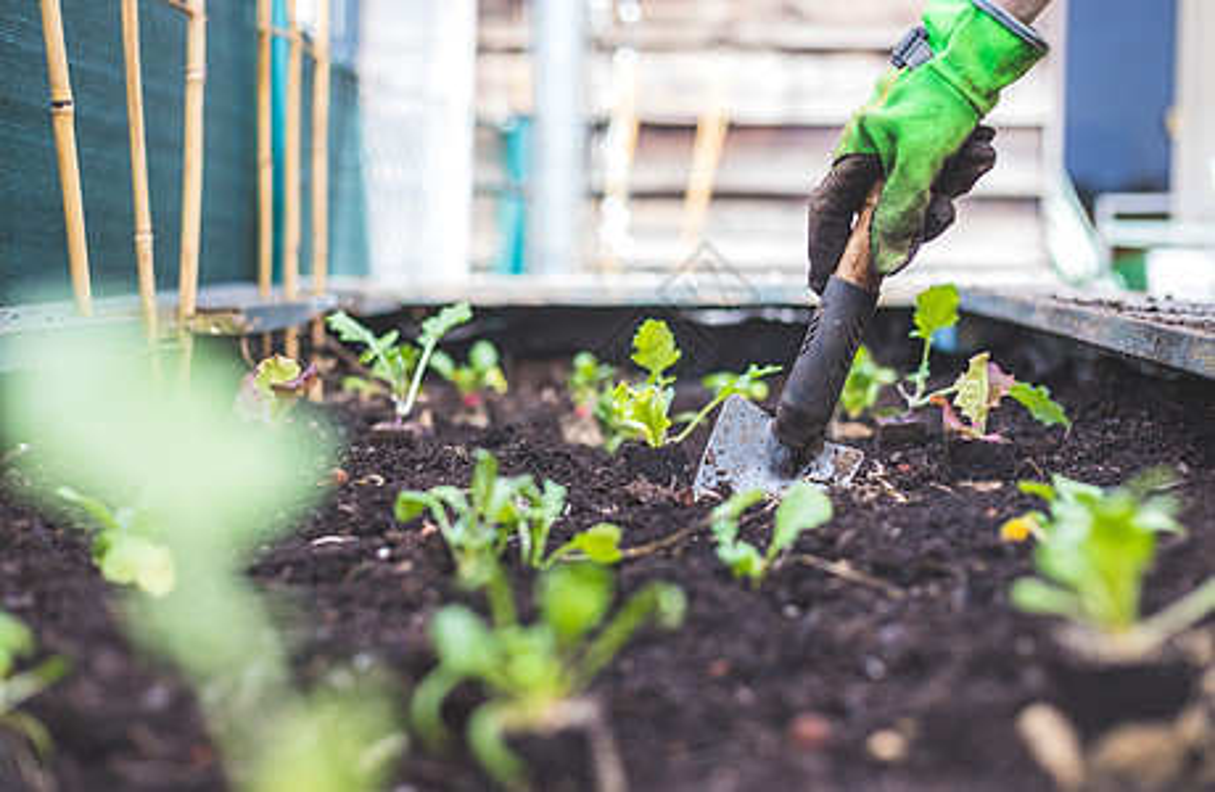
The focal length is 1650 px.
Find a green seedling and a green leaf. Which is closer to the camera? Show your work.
Green seedling: at (500, 521), depth ≈ 79.1 cm
Green leaf: at (574, 600), depth ≈ 61.9 cm
Comparison: 61.9 < 79.1
Answer: green leaf
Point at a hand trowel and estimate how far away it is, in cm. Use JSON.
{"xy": [804, 392], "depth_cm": 93.1}
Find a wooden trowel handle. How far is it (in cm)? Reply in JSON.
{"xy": [830, 341], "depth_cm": 92.8}
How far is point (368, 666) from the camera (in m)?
0.662
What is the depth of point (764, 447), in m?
0.985
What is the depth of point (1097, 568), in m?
0.608
